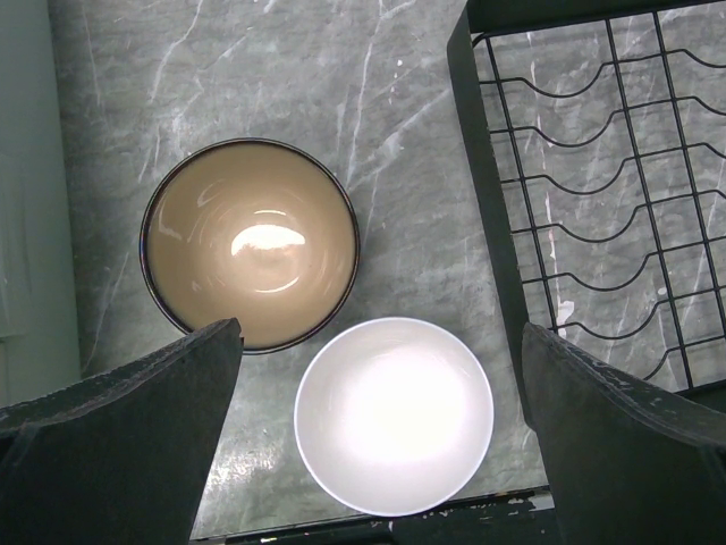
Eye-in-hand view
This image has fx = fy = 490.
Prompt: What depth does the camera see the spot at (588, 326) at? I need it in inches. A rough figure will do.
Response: 14 inches.

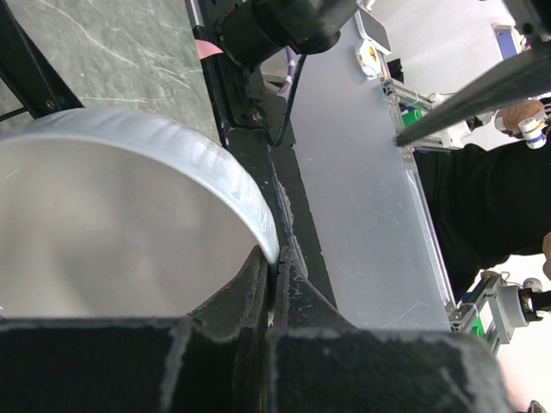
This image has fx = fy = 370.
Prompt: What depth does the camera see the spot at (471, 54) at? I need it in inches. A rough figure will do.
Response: 82 inches.

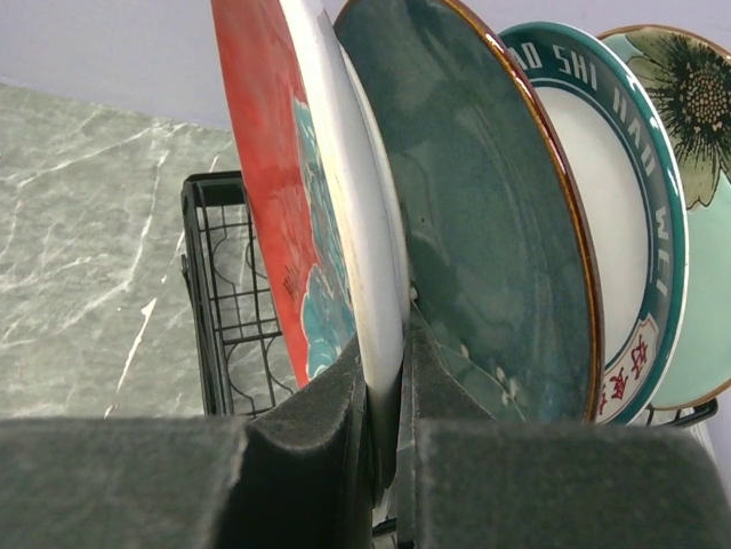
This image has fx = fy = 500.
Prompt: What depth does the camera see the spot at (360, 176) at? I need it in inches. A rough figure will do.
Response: 4 inches.

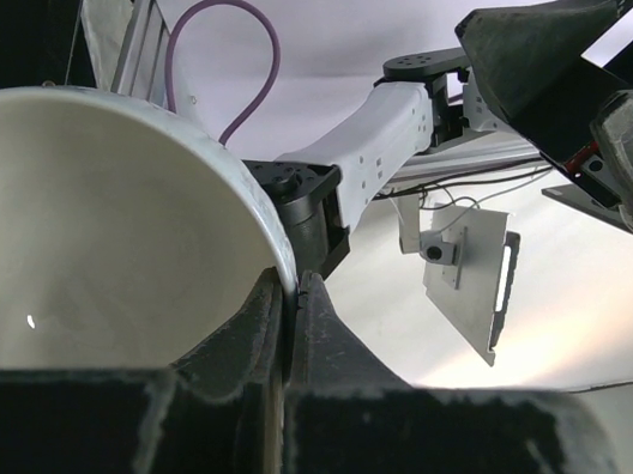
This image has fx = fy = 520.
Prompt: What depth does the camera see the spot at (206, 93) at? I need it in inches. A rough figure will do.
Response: 24 inches.

